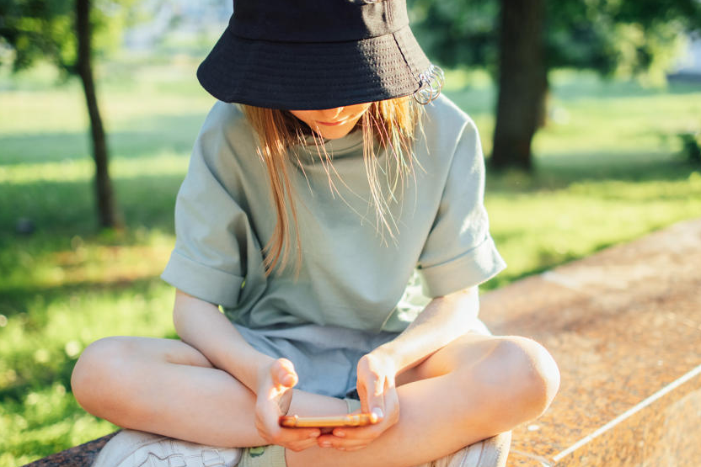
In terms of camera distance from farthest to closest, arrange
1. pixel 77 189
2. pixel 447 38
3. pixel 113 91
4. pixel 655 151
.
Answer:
pixel 113 91 → pixel 447 38 → pixel 655 151 → pixel 77 189

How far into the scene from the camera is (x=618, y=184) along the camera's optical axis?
8974 mm

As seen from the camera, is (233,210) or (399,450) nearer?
(399,450)

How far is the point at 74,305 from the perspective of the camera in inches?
180

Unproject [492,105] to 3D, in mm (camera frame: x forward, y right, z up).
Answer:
(22628, 4314, 3871)

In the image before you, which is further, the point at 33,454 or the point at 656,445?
the point at 33,454

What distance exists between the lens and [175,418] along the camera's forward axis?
64.0 inches

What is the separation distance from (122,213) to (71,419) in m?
4.83

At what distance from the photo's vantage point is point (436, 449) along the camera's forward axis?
155cm

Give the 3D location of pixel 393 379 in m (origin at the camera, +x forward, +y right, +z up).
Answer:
(1.60, 0.09, -0.32)

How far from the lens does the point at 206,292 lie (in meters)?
1.85

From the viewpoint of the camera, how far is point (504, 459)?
4.91 ft

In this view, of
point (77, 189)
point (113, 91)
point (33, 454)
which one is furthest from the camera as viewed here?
point (113, 91)

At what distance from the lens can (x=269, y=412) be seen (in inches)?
57.7

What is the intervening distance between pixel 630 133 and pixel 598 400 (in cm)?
1614

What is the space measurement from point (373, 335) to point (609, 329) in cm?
98

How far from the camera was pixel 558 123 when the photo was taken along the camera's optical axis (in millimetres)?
20071

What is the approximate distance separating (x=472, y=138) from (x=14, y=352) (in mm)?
2862

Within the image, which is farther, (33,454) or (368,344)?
(33,454)

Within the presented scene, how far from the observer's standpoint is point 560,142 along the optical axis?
15.6m

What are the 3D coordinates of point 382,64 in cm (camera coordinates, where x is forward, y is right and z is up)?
(150, 6, 34)

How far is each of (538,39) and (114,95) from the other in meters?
18.0

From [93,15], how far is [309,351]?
37.5ft
